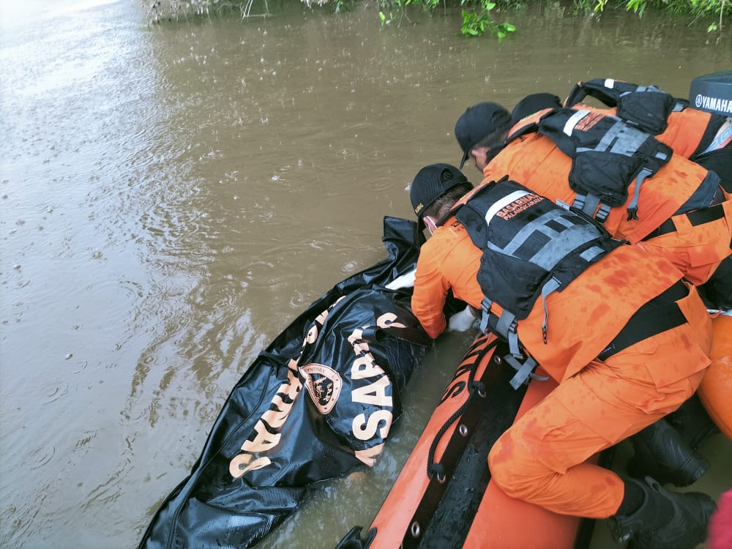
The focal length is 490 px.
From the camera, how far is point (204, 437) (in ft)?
8.72

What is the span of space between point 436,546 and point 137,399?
207 cm

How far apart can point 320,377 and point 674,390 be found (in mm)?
1559

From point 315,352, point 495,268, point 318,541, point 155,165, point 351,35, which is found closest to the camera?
point 495,268

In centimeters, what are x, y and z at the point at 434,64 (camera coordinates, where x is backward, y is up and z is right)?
(-653, 281, 91)

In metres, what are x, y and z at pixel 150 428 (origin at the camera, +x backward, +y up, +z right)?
(-2.77, -0.87, -1.22)

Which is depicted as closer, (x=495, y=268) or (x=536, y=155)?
(x=495, y=268)

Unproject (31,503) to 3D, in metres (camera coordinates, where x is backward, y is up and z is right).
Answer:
(-2.52, -1.18, -1.72)

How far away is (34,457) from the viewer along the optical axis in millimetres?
2730

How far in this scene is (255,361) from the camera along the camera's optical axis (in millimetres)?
2684

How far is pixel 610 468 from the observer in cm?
216

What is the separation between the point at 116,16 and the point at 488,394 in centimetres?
1371

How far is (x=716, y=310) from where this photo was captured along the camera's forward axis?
2.26 metres

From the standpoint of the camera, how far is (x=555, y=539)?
1748 millimetres

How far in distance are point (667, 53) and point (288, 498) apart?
6269mm

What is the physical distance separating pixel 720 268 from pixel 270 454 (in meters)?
2.40

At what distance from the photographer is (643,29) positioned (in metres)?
6.47

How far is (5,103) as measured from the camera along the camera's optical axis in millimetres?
7441

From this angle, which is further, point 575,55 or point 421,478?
point 575,55

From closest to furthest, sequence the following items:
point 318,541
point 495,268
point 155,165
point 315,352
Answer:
point 495,268 → point 318,541 → point 315,352 → point 155,165

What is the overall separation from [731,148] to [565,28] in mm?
5440

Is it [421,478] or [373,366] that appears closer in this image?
[421,478]

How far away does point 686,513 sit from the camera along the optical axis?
183 centimetres
